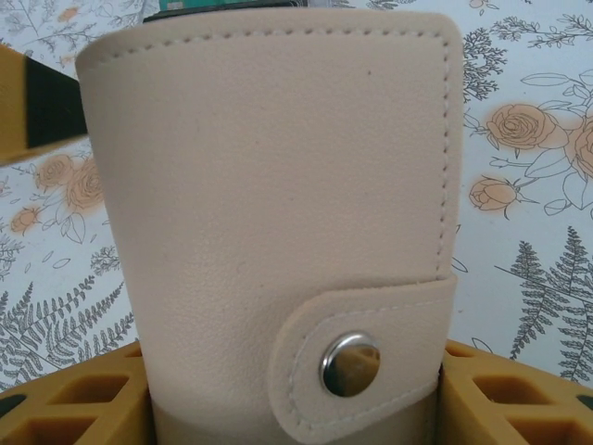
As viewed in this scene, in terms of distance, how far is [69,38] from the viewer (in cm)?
32.8

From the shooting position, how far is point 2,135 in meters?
0.113

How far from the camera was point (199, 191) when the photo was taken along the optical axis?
0.052 m

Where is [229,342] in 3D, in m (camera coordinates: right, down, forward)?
(-0.010, 0.018, 0.055)

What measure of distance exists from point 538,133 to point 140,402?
0.193 meters

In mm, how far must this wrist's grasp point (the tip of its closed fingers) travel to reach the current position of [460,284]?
93

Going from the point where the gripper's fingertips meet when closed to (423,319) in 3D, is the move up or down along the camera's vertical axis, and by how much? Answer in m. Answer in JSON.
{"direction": "up", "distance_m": 0.017}

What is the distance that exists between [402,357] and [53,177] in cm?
27.9

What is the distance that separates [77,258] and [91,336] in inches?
2.06

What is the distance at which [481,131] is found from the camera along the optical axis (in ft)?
0.591

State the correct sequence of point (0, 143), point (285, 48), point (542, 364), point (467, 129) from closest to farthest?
point (285, 48) → point (0, 143) → point (542, 364) → point (467, 129)

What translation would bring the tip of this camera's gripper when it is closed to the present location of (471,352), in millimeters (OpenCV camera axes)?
(37, -5, -14)

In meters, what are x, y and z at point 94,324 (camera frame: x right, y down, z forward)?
(-0.111, 0.056, 0.198)

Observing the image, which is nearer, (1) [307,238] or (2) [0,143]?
(1) [307,238]

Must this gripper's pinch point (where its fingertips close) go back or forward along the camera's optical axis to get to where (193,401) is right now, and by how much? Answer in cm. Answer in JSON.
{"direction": "back", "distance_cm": 3.6}

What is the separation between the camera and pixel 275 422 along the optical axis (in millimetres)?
58

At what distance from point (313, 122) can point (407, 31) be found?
2.1 cm

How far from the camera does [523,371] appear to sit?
71 mm

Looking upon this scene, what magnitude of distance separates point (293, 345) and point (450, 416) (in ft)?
0.112

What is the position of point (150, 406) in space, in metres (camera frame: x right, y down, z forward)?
(-0.026, 0.033, 0.065)

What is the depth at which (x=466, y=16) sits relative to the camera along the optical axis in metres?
0.212

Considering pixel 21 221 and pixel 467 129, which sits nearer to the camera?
pixel 467 129

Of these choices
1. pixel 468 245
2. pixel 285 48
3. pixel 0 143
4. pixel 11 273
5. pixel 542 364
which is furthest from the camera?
pixel 11 273

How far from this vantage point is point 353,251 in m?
0.056

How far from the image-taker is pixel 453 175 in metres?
0.061

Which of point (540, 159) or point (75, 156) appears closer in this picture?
point (540, 159)

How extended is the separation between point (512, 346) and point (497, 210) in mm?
58
